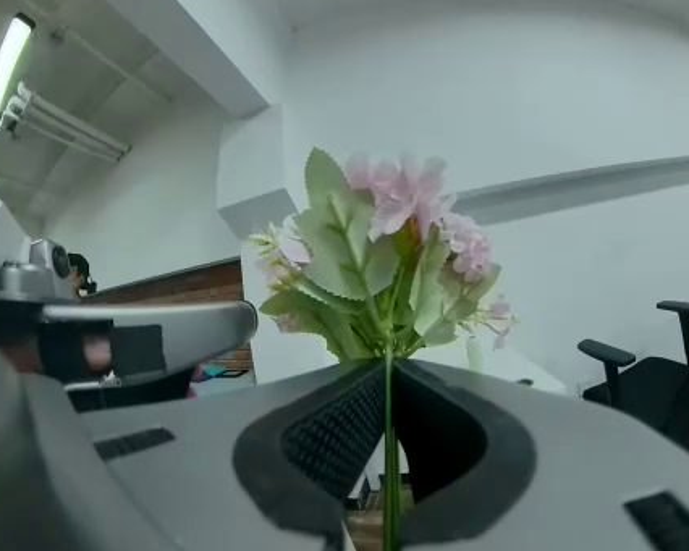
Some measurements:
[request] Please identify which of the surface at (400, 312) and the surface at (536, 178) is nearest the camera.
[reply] the surface at (400, 312)
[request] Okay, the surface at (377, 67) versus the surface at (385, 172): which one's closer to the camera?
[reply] the surface at (385, 172)
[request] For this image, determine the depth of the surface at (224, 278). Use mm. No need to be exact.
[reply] 1521 mm
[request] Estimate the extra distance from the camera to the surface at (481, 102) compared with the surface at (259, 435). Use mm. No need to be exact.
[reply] 842 mm
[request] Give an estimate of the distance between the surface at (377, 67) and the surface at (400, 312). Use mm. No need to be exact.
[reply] 1543 mm
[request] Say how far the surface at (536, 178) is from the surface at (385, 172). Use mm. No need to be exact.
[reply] 1168 mm
